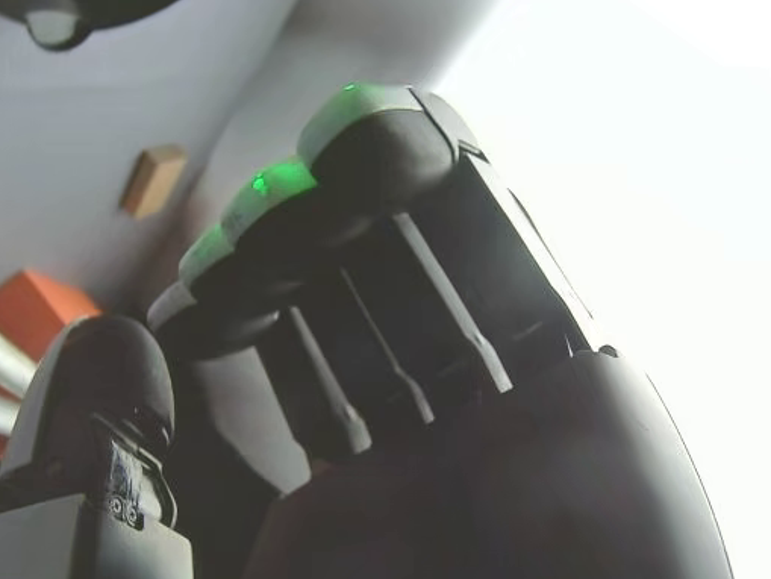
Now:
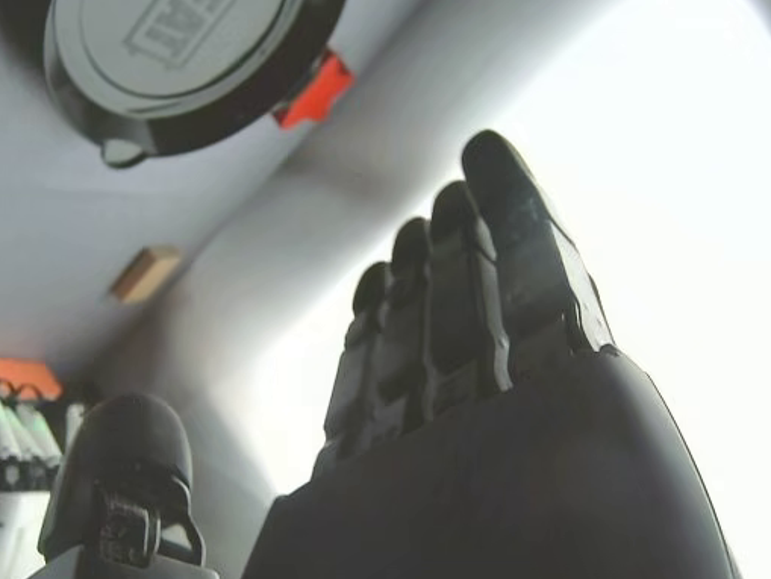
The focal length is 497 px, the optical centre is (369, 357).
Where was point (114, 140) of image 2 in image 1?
[38, 12]
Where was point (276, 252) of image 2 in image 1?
[294, 137]
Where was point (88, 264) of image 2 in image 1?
[83, 178]
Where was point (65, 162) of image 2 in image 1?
[3, 54]
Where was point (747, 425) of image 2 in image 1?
out of view
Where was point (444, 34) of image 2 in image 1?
out of view
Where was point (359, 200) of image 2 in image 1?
[383, 56]
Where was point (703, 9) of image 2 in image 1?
out of view
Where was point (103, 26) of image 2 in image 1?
out of view
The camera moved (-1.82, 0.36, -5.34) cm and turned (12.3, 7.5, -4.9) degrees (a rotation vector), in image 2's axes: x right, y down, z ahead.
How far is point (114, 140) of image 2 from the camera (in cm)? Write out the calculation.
Same point in image 1: (38, 12)
Lens distortion: small
Corrected for the turn = (38, 12) rotated by (-12.3, -7.5, 4.9) degrees = (12, 101)
Shift in x = 12 − 114 = -102 px
Pixels from centre = 12 − 369 = -357 px
Depth = (focal length × move right − pixels from centre × move ahead) ÷ shift = (497 × (-1.82) − (-357) × (-5.34)) ÷ (-102) = (-904.54 − 1906.38) ÷ (-102) = -2810.92 ÷ (-102) = 27.6 cm
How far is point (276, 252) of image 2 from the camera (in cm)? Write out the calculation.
Same point in image 1: (294, 137)
Lens distortion: small
Corrected for the turn = (294, 137) rotated by (-12.3, -7.5, 4.9) degrees = (247, 243)
Shift in x = 247 − 276 = -29 px
Pixels from centre = 247 − 369 = -122 px
Depth = (focal length × move right − pixels from centre × move ahead) ÷ shift = (497 × (-1.82) − (-122) × (-5.34)) ÷ (-29) = (-904.54 − 651.48) ÷ (-29) = -1556.02 ÷ (-29) = 53.7 cm
